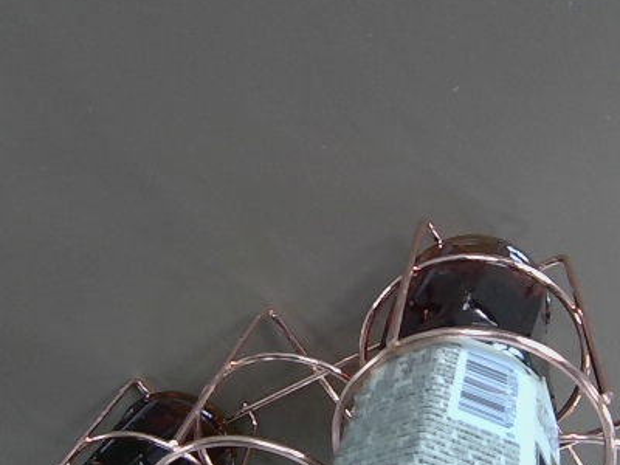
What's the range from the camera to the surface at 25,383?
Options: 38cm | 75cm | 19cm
38cm
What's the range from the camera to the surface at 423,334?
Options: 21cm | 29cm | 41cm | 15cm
21cm
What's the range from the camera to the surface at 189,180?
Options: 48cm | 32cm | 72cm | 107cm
32cm
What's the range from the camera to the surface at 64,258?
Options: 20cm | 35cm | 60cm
35cm
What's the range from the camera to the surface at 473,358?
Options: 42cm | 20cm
20cm
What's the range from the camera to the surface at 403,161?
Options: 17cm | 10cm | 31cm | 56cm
31cm
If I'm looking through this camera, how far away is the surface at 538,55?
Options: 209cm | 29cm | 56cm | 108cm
29cm
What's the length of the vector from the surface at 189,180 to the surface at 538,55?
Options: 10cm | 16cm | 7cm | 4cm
16cm
